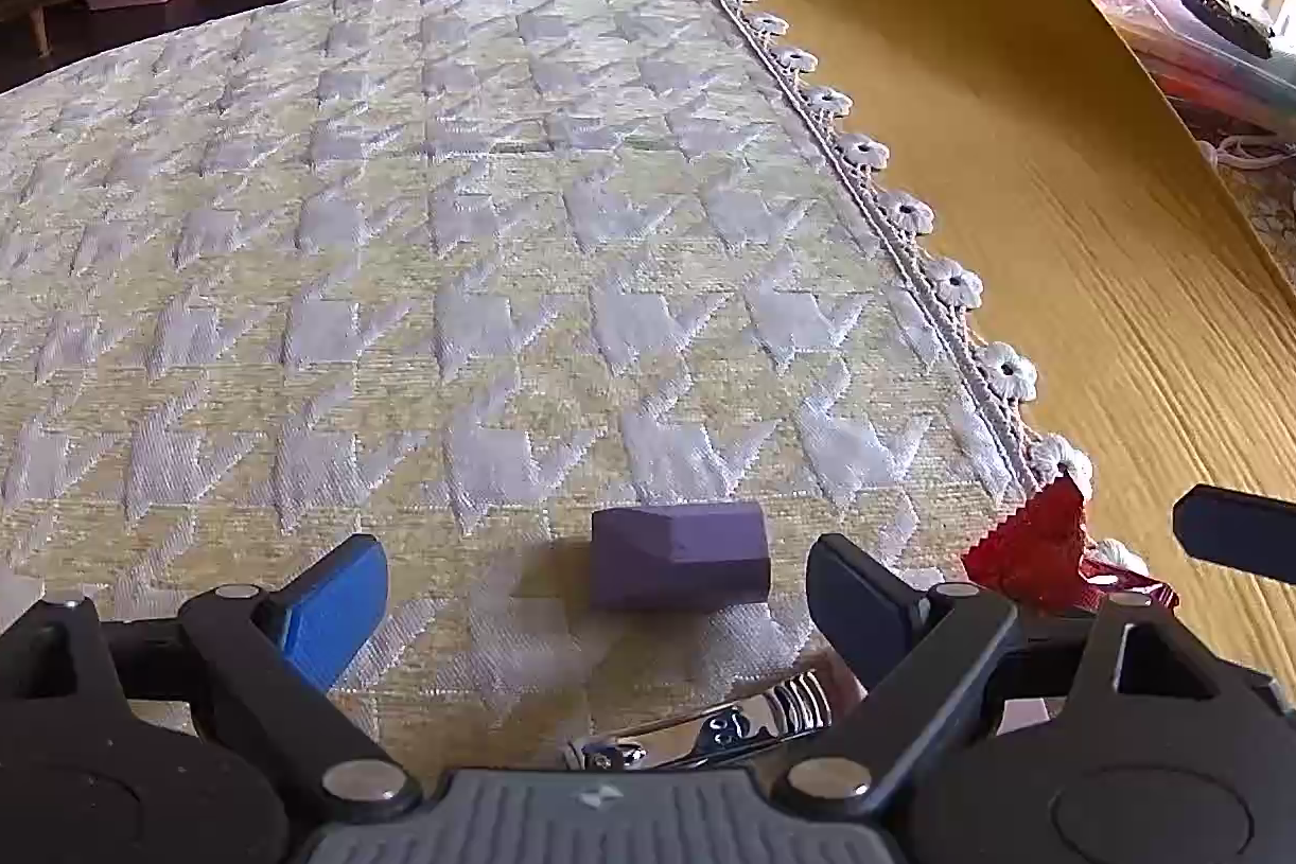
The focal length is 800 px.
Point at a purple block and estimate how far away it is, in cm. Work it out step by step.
Location: (677, 554)
Edges: (589, 556), (769, 556)
Apparent size = 769 - 589 = 180 px
Physical size ≈ 3.7 cm
Distance from the camera = focal length × physical size / apparent size = 800 × 3.7 / 180 = 16.4 cm
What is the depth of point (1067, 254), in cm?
24.5
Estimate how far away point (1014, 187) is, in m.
0.268
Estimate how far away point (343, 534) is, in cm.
17.3
